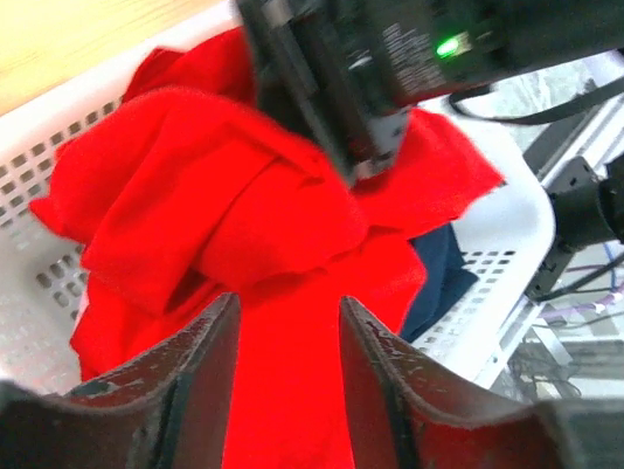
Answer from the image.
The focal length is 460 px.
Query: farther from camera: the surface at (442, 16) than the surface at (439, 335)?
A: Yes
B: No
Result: B
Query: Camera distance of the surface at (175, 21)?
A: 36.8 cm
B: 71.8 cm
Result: A
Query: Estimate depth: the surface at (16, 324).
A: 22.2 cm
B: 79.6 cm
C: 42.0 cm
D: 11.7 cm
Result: A
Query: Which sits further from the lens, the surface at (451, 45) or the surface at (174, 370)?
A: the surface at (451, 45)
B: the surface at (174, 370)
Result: A
